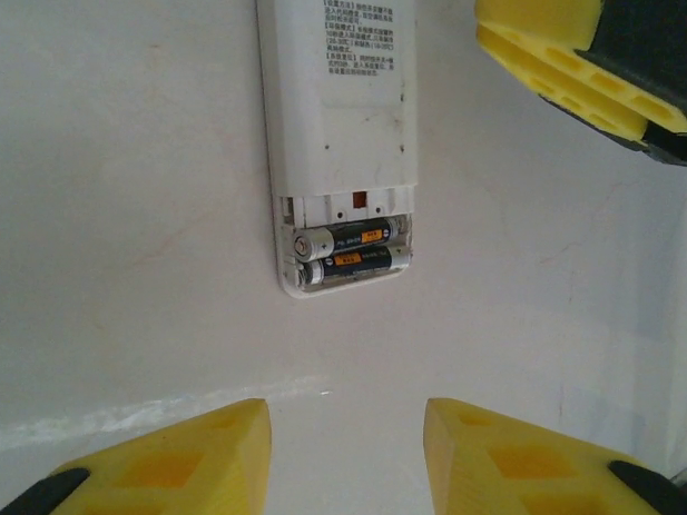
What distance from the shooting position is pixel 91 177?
0.384ft

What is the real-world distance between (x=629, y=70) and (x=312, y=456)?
16.3cm

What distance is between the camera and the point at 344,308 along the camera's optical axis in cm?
17.2

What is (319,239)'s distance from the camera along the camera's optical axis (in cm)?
14.4

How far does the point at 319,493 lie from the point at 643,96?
17.5 cm

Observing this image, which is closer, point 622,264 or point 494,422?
point 494,422

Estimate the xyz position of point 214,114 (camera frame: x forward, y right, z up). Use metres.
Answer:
(0.132, -0.039, 0.044)

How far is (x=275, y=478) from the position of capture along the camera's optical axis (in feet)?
0.546

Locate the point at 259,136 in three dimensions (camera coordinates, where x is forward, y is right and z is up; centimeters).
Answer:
(14.1, -2.7, 3.9)

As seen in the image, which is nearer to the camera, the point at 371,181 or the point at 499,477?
the point at 499,477

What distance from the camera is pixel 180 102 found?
127 millimetres

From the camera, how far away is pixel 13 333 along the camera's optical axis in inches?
4.44

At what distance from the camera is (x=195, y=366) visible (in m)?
0.142

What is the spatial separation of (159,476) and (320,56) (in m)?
0.115

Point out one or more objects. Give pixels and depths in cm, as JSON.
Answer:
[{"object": "printed label", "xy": [365, 36], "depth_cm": 13.7}, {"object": "remote control", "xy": [337, 92], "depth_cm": 13.5}]

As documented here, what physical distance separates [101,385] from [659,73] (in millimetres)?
161

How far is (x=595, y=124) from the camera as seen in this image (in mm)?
146
